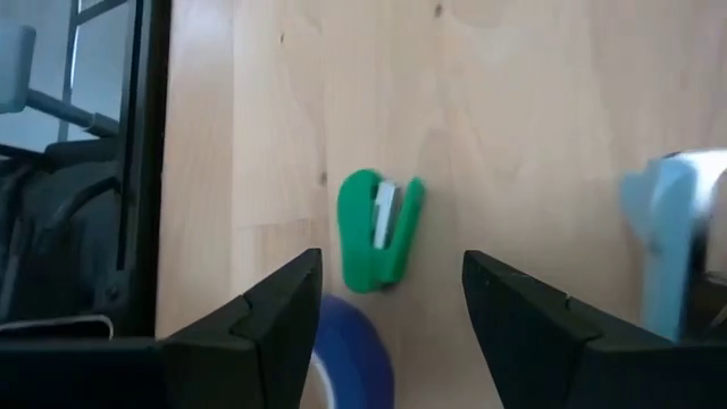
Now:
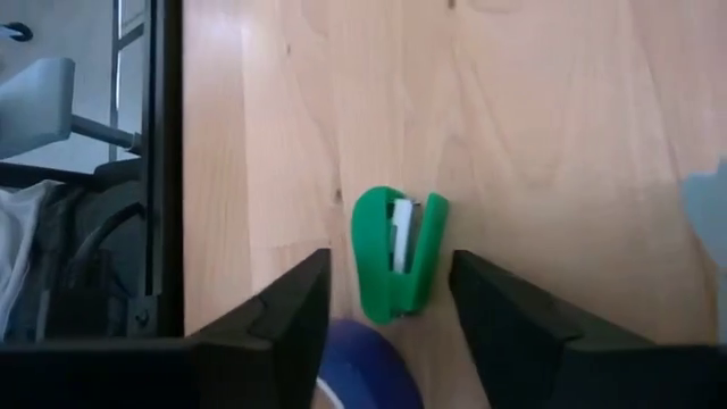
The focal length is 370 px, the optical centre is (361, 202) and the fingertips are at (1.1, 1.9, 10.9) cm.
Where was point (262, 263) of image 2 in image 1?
[244, 241]
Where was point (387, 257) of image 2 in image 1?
[369, 234]
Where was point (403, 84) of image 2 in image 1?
[390, 81]
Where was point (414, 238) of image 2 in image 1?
[394, 217]
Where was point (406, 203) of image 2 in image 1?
[388, 186]
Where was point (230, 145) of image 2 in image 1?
[216, 128]
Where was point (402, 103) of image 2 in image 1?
[388, 98]
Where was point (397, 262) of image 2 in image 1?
[378, 239]
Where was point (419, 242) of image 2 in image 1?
[399, 221]
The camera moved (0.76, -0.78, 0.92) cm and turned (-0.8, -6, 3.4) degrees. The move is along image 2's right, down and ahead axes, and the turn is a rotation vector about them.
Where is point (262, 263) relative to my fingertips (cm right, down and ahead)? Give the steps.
Same point in image 1: (244, 241)
Lens distortion: small
With the camera's turn undone = (244, 241) rotated by (0.8, 6, -3.4) degrees = (288, 240)
Shift in x = 288 - 262 = 26 px
Pixels from centre = 288 - 361 = -73 px
Depth = (focal length × move right - pixels from centre × move ahead) / shift = (370 × 0.76 - (-73) × 0.92) / 26 = (281.2 - (-67.16)) / 26 = 348.36 / 26 = 13.4 cm
Right of the camera = (x - centre x) × depth / focal length = (262 - 361) × 13.4 / 370 = -3.6 cm
Down from the camera = (y - centre y) × depth / focal length = (263 - 202) × 13.4 / 370 = 2.2 cm
Offset = (right, down, depth) - fingertips = (-3.6, 2.2, 13.4) - (1.1, 1.9, 10.9) = (-4.7, 0.3, 2.5) cm
Would closing now pinch that exact spot? no
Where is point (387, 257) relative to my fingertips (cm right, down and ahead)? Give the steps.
Same point in image 1: (369, 234)
Lens distortion: small
With the camera's turn undone = (369, 234) rotated by (0.8, 6, -3.4) degrees = (410, 227)
Shift in y = 227 - 257 = -30 px
Pixels from centre = 227 - 202 = 25 px
Depth = (focal length × move down - pixels from centre × move ahead) / shift = (370 × (-0.78) - 25 × 0.92) / (-30) = (-288.6 - 23) / (-30) = -311.6 / (-30) = 10.4 cm
Right of the camera = (x - centre x) × depth / focal length = (387 - 361) × 10.4 / 370 = 0.7 cm
Down from the camera = (y - centre y) × depth / focal length = (257 - 202) × 10.4 / 370 = 1.5 cm
Offset = (right, down, depth) - fingertips = (0.7, 1.5, 10.4) - (1.1, 1.9, 10.9) = (-0.4, -0.4, -0.5) cm
Would closing now pinch that exact spot? yes
